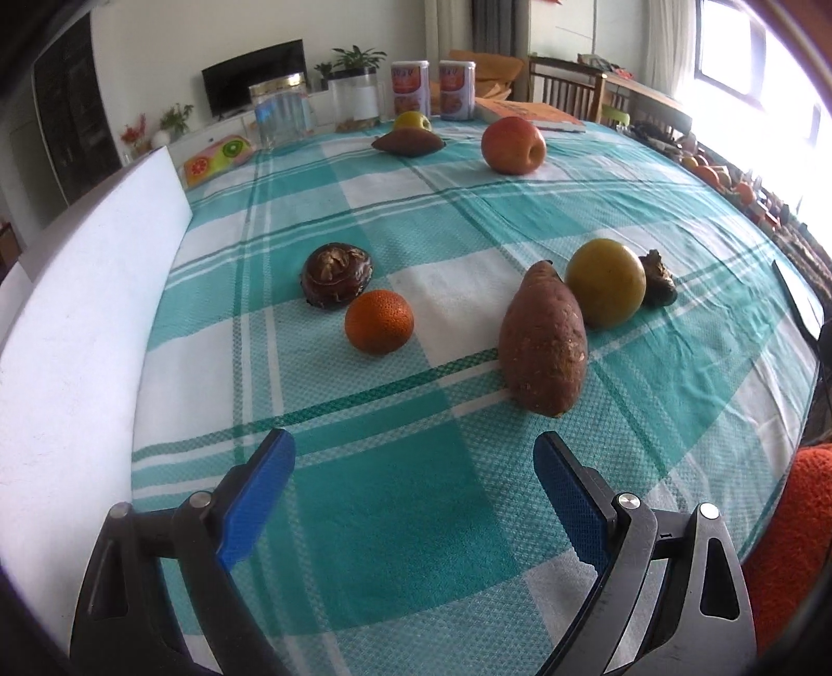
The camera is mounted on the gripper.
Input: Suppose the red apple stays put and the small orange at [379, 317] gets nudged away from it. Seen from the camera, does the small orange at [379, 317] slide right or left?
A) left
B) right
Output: A
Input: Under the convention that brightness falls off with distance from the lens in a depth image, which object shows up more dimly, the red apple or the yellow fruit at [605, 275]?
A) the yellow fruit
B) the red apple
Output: B
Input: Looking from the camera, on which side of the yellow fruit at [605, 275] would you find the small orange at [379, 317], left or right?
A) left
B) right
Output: A
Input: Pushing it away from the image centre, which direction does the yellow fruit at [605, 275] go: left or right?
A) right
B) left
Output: A
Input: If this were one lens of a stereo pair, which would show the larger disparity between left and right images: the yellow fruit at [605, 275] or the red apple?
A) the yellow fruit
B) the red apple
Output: A
